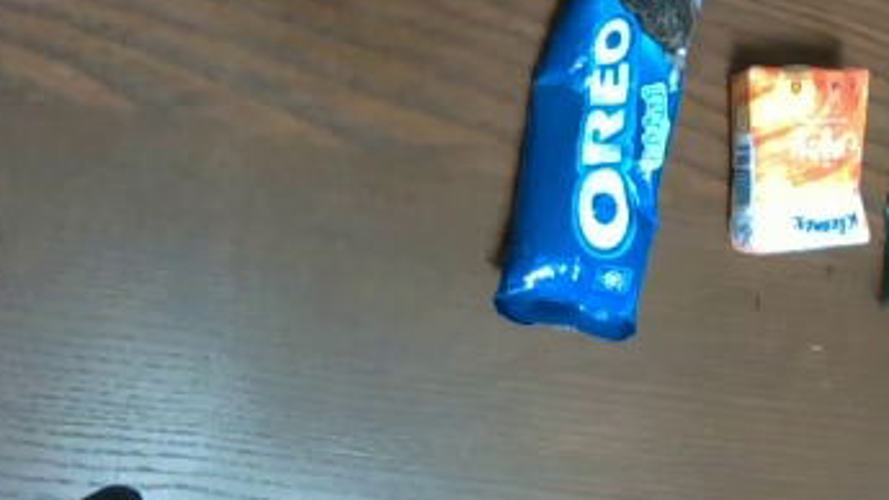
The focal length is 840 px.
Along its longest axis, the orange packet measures three inches.
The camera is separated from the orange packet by thirteen inches.
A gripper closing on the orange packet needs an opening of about two inches.
